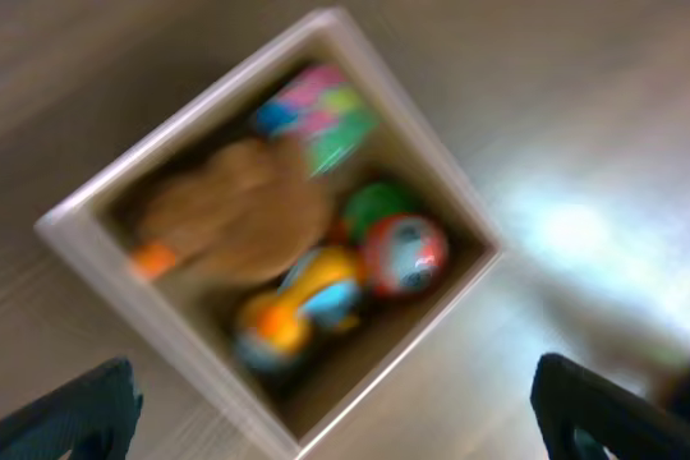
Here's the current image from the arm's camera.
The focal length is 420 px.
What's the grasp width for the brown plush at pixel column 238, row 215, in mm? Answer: Best guess: 93 mm.
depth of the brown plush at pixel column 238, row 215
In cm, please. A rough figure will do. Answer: Approximately 25 cm.
